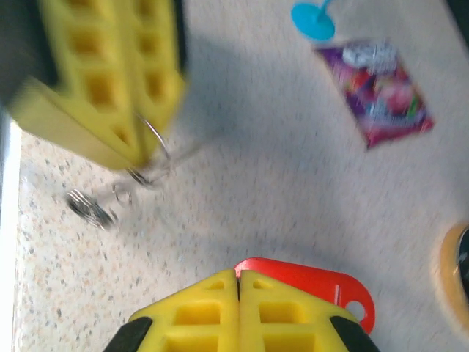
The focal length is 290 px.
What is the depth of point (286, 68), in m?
0.379
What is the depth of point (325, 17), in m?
0.431
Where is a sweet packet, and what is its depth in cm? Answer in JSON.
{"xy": [385, 102], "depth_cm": 37.7}
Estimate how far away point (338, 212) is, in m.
0.334
